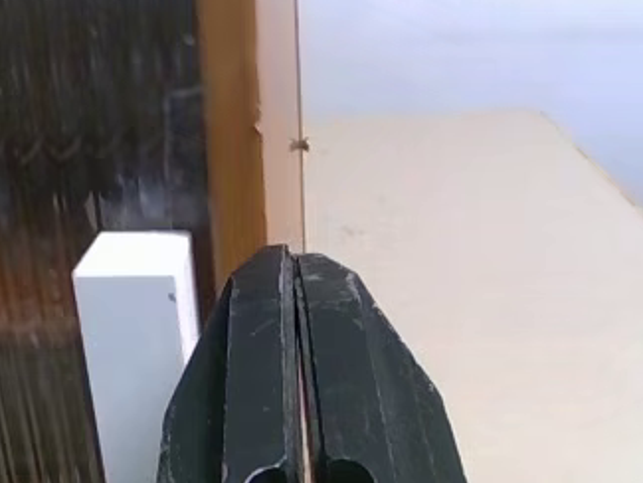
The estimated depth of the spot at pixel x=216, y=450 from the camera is 71 millimeters.
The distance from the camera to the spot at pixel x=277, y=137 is 139 millimeters.
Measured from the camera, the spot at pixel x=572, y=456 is 373 millimeters away.
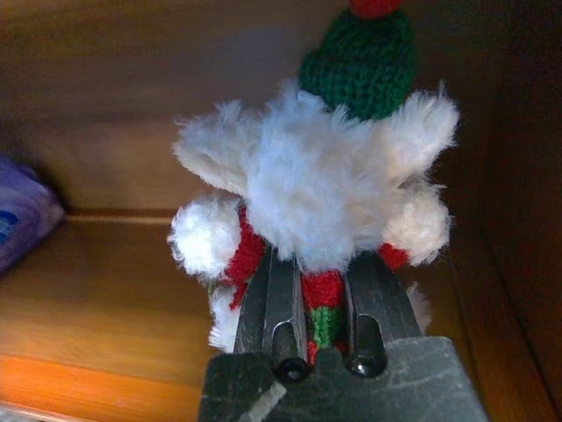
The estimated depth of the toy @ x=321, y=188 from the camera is 76 millimeters.
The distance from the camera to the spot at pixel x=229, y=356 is 63 millimeters.
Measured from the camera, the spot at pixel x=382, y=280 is 74 millimeters away.
